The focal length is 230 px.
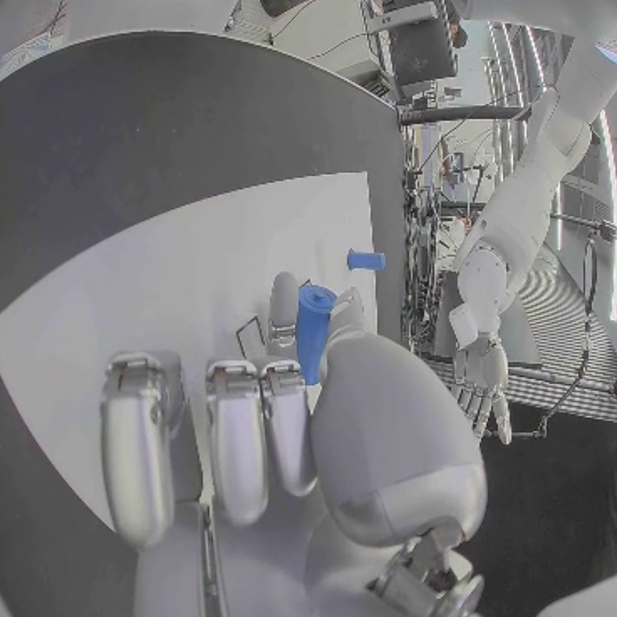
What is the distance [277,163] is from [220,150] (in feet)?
0.177

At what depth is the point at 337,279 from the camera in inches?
9.74

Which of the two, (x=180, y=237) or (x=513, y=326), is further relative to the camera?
(x=513, y=326)

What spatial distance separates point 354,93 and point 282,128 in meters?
0.193

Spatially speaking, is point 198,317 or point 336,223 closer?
point 198,317

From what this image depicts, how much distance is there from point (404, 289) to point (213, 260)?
574mm

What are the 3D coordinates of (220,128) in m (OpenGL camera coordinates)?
(-0.058, 0.094, -0.126)

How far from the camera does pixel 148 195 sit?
3.79 inches

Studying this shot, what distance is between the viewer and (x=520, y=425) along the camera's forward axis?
0.727m

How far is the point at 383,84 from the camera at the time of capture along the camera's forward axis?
1092 mm

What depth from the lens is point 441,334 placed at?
0.725 meters

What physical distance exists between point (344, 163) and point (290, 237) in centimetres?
13.8

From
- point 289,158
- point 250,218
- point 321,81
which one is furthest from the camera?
point 321,81

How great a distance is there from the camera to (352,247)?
0.277 metres

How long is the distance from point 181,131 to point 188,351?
0.332ft

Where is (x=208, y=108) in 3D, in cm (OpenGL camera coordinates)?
(-6.5, 10.2, -11.7)

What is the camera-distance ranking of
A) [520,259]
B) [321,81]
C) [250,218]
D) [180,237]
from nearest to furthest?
1. [180,237]
2. [250,218]
3. [321,81]
4. [520,259]

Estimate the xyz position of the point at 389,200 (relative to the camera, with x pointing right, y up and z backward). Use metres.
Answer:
(0.165, 0.182, -0.432)

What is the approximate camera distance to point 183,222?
113mm

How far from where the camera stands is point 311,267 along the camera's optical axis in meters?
0.207

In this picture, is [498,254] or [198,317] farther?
[498,254]

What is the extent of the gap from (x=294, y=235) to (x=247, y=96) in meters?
0.097

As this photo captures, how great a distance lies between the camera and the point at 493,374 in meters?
0.264
